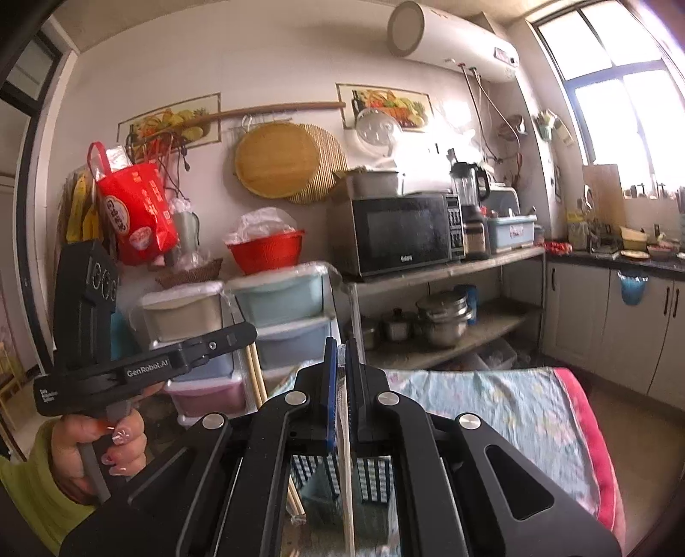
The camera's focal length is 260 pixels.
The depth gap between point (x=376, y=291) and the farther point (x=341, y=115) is 26.2 centimeters.
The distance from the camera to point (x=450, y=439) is 6.4 centimeters.
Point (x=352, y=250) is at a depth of 87.8 centimeters.
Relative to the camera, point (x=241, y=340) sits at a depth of 17.8 centimeters.
